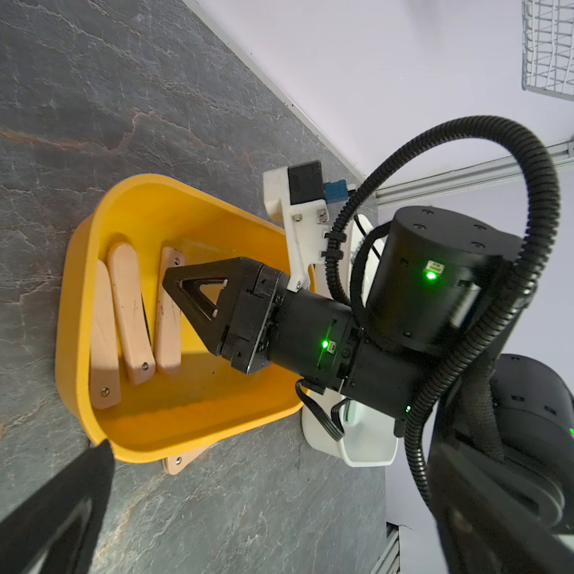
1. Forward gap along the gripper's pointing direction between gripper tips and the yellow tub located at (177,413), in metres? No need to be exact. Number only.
0.12
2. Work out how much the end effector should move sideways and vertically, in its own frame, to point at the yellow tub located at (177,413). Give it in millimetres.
63 left / 110 down
